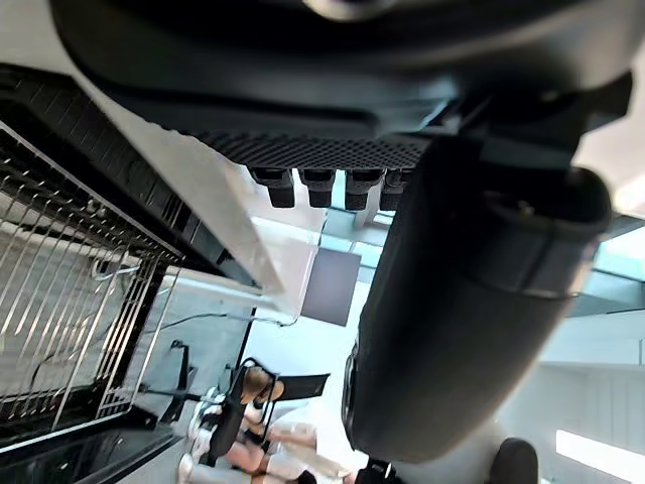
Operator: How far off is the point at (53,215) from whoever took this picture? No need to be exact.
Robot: Maybe 16 in.
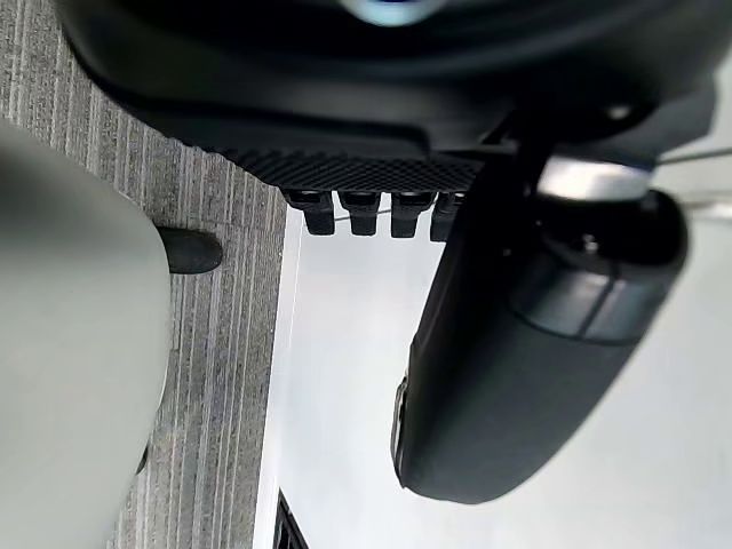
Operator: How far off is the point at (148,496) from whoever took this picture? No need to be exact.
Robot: Maybe 21 in.
